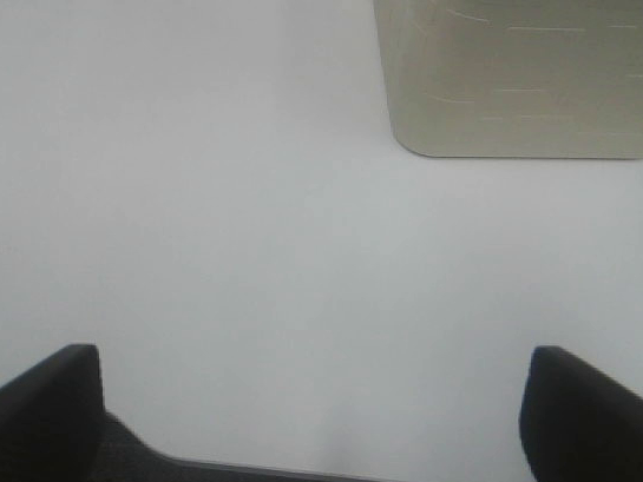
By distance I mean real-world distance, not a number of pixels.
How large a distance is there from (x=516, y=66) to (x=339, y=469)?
0.244m

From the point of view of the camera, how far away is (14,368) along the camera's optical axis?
33.9cm

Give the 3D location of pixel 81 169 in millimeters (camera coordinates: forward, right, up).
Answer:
(414, -168, 51)

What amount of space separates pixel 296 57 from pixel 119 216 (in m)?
0.202

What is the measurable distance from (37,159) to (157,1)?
190mm

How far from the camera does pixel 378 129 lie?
45.1cm

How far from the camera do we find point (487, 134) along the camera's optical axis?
15.86 inches

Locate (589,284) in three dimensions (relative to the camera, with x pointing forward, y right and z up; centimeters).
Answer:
(38.5, 17.2, -2.8)

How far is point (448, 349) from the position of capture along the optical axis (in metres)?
0.356

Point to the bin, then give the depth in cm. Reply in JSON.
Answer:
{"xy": [526, 79], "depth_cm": 34.9}

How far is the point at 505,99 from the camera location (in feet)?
1.206

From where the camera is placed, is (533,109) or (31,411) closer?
(31,411)

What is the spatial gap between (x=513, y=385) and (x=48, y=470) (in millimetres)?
297

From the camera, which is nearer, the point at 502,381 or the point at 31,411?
the point at 31,411

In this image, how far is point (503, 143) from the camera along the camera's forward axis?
0.411 meters

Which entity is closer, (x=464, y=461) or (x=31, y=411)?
(x=31, y=411)

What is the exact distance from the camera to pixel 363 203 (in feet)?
1.355

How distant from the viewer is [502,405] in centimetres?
33.9
